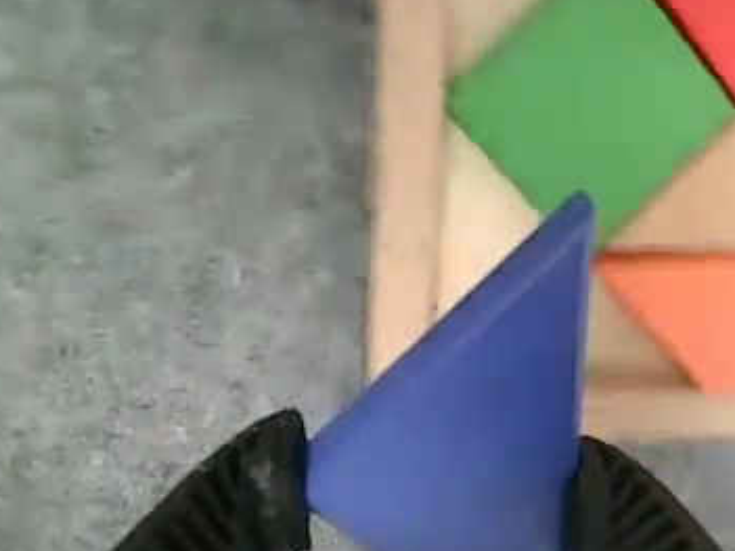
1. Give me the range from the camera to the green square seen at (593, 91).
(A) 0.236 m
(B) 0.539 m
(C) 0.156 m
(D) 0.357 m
C
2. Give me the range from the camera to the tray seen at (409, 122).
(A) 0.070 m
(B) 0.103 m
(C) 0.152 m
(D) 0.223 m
C
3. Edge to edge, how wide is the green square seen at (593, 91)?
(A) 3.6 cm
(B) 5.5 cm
A
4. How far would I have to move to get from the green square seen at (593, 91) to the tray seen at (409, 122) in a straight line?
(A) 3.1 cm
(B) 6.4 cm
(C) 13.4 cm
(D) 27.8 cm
A
